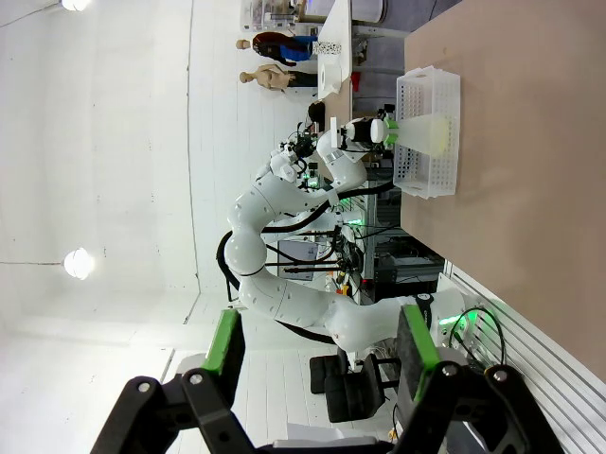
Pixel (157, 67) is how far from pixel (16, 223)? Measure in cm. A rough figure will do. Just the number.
302
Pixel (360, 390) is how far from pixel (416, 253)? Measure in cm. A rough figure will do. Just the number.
116
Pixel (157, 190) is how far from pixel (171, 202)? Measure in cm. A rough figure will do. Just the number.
26
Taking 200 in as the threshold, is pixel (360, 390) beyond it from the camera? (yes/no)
no
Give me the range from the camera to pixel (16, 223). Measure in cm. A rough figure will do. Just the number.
368
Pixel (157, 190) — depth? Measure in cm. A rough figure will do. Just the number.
424
